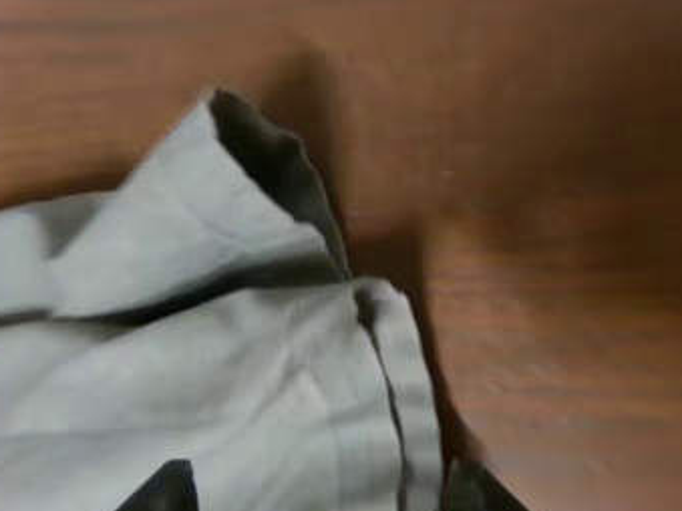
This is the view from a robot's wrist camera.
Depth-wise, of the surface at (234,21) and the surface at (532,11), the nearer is the surface at (532,11).
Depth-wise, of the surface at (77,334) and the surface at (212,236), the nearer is the surface at (212,236).
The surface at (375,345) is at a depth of 19 cm.
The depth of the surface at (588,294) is 17 cm.
